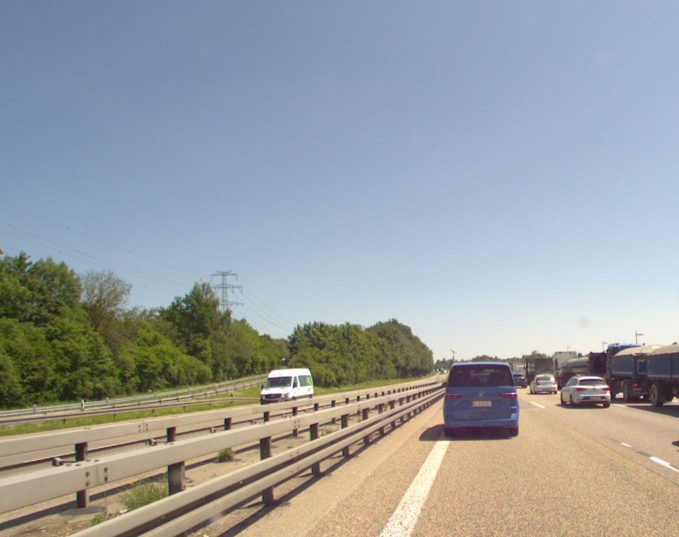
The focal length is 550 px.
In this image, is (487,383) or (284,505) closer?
(284,505)

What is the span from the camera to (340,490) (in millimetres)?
7272

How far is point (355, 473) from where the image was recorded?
8601 mm

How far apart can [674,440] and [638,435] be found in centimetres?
125

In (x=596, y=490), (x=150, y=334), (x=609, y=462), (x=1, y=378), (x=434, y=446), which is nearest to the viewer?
(x=596, y=490)

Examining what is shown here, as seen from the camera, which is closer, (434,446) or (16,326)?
(434,446)

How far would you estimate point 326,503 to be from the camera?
21.6 ft

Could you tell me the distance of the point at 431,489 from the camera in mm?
6931

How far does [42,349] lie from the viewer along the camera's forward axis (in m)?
54.7

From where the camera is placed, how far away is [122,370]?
68.8 m

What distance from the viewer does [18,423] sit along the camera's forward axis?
96.3ft

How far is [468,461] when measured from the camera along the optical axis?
906 cm

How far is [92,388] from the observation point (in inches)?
2460

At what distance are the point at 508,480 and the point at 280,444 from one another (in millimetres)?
7460

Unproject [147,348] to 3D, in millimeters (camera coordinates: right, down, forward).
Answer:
(-23549, 10628, 77990)

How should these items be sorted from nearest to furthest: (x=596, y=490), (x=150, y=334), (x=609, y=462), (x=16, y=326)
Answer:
(x=596, y=490), (x=609, y=462), (x=16, y=326), (x=150, y=334)

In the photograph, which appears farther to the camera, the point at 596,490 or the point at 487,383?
the point at 487,383

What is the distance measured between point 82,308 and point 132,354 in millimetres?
7604

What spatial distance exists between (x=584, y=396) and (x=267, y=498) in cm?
1890

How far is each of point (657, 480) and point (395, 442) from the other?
6724 millimetres

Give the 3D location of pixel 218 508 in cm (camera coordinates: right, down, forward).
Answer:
(-100, 204, 484)

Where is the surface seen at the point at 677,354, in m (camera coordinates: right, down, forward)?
(13.28, 3.11, 19.26)

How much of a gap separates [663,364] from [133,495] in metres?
21.3
